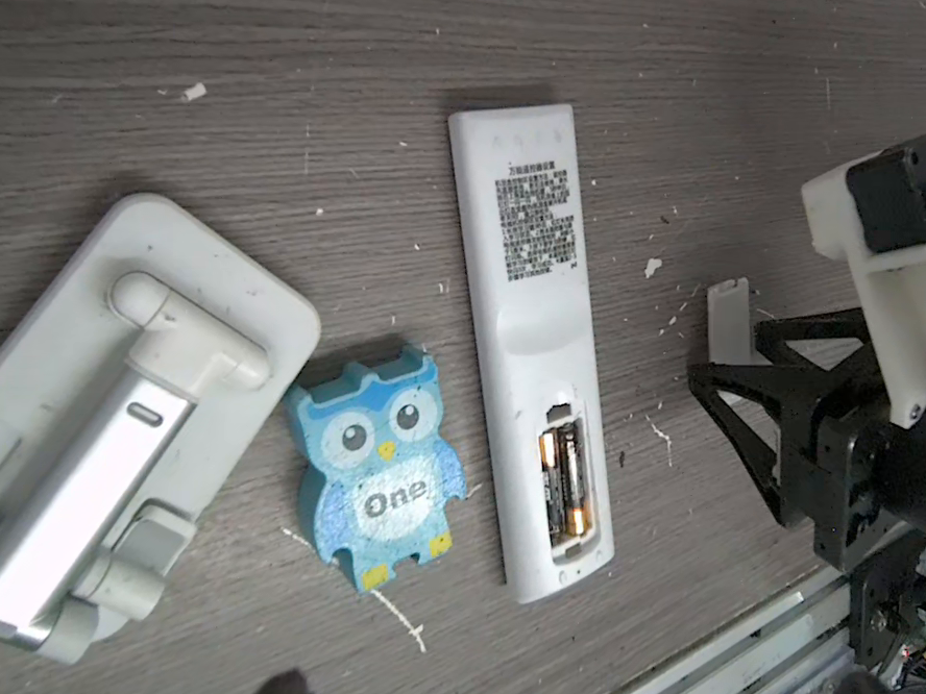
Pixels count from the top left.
Find the true width of the remote control. Tell me briefly.
Answer: Maybe 4.8 centimeters.
What's the physical length of the remote control? Tell me briefly.
Answer: Probably 17.6 centimeters.
Which object lies further away from the lens, the white folding phone stand or the small white battery cover? Tell me briefly.
Answer: It's the small white battery cover.
